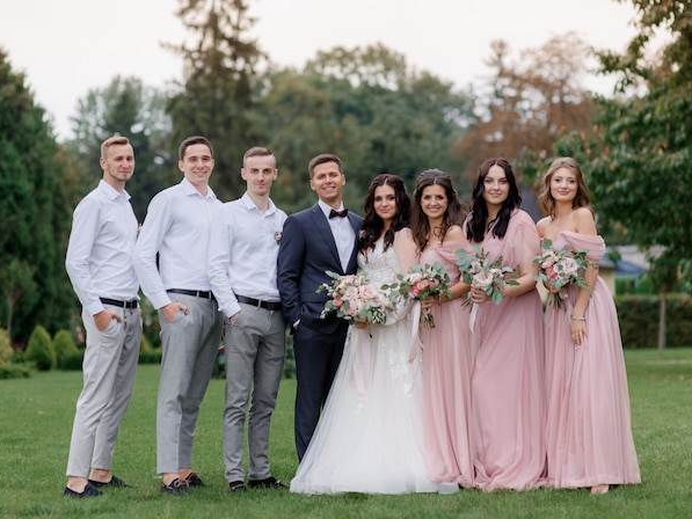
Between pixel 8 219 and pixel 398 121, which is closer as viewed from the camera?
pixel 8 219

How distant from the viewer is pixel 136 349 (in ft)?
27.9

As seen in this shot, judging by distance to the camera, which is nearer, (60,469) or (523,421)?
(523,421)

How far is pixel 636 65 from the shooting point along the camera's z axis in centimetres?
2200

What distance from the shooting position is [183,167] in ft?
28.2

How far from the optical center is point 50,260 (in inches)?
1385

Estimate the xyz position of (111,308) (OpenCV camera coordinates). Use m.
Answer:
(-1.77, 0.37, 8.22)

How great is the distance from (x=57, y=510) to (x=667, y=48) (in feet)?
53.0

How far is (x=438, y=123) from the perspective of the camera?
69.3 m

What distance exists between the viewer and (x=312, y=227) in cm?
849

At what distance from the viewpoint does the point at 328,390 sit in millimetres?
8734

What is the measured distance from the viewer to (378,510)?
7.23 meters

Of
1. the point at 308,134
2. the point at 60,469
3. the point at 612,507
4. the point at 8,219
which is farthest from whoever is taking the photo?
the point at 308,134

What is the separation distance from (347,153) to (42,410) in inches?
1627

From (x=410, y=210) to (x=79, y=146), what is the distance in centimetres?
7224

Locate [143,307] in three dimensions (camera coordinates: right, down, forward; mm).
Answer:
(-6319, 1498, 33783)

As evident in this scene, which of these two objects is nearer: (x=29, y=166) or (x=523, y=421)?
(x=523, y=421)

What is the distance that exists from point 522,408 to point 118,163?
11.9 feet

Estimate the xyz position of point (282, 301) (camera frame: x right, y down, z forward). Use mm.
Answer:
(-494, 328, 8412)

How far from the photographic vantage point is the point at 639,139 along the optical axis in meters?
22.9

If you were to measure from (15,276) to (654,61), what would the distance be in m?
19.8

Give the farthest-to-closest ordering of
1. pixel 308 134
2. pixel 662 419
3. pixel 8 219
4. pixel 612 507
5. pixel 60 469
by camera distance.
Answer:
pixel 308 134 > pixel 8 219 > pixel 662 419 > pixel 60 469 > pixel 612 507

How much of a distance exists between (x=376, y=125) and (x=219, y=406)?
148 ft
